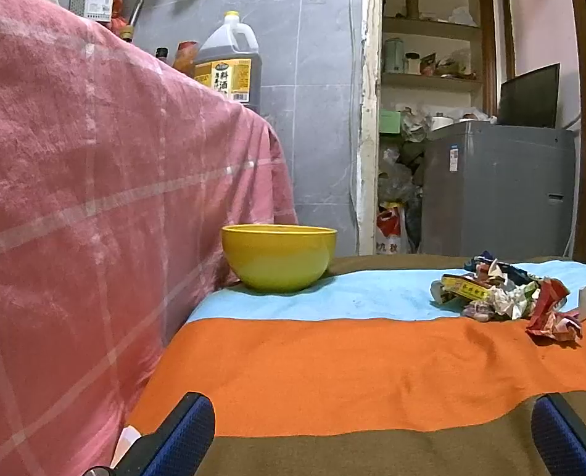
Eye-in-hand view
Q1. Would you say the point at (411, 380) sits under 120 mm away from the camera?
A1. No

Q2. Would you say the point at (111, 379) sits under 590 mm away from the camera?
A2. Yes

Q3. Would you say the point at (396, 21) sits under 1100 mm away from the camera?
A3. No

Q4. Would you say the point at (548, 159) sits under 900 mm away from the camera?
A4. No

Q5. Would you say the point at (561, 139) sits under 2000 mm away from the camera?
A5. Yes

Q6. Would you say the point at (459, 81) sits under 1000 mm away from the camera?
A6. No

